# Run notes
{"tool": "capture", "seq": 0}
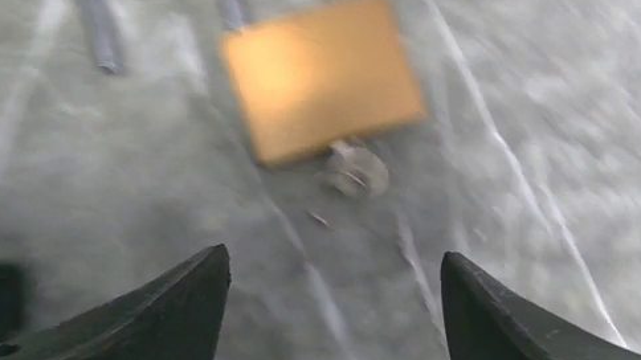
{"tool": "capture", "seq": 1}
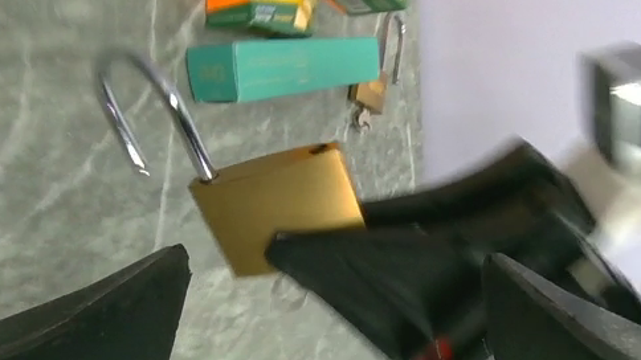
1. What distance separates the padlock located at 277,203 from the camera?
0.213m
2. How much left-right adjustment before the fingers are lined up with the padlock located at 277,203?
0.026m left
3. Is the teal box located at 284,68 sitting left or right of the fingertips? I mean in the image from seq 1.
left
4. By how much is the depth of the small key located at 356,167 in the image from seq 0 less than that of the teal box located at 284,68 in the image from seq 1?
0.173m
